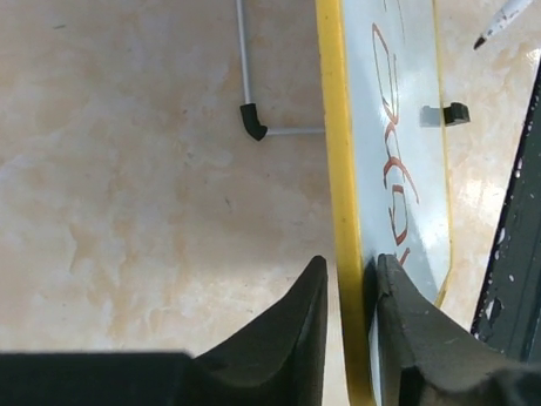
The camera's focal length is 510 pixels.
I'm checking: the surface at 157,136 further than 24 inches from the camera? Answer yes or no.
no
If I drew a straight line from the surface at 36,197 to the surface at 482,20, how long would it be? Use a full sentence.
The surface at 36,197 and the surface at 482,20 sit about 14.6 inches from each other.
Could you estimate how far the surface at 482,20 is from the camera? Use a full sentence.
From the viewpoint of this photo, the surface at 482,20 is 16.6 inches away.
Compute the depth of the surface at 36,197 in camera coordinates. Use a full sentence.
The estimated depth of the surface at 36,197 from the camera is 12.5 inches.
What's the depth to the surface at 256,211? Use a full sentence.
The camera depth at the surface at 256,211 is 14.0 inches.
